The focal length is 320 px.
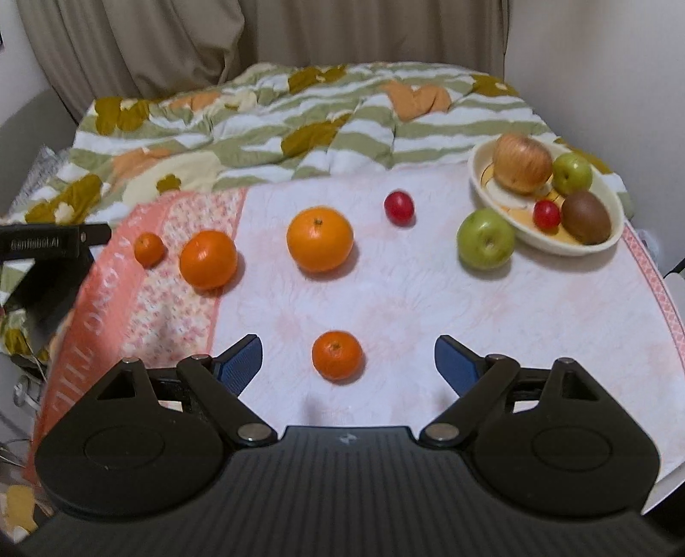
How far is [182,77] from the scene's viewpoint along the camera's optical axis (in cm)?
108.1

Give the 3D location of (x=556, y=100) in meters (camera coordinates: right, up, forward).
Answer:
(0.745, 0.576, 0.839)

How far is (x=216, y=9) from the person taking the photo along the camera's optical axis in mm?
869

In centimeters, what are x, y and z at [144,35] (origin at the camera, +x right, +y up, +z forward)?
(-84.1, 95.0, 87.3)

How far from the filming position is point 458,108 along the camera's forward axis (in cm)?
82.9

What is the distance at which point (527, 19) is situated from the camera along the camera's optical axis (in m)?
0.801

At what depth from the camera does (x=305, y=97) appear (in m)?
0.929

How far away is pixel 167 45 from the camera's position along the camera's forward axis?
0.940 metres

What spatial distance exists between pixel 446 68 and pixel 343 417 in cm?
129.0

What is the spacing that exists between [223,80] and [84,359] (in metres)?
1.310

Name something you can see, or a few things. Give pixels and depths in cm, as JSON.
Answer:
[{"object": "green apple", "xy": [485, 238], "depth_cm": 24.9}, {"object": "cream bowl", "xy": [600, 248], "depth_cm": 23.5}, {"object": "red plum", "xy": [399, 206], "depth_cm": 30.6}]

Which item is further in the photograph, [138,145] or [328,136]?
[138,145]

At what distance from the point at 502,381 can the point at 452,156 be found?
661 millimetres

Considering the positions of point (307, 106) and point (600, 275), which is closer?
point (600, 275)

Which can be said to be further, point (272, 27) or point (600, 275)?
point (272, 27)

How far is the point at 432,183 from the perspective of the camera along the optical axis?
0.356m

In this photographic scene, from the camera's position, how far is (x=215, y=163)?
0.723 metres

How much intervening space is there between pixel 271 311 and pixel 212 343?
0.060 m
